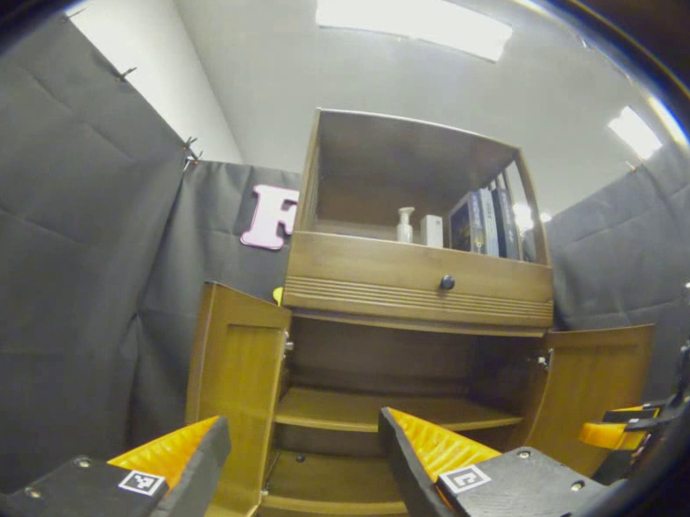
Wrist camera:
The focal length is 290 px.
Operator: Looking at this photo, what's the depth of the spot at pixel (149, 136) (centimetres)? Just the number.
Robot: 84.5
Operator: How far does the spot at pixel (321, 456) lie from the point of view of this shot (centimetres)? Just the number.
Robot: 61.5
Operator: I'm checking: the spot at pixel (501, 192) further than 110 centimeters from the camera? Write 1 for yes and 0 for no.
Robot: 0
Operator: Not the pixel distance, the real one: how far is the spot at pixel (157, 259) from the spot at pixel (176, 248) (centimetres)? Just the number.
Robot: 9.5
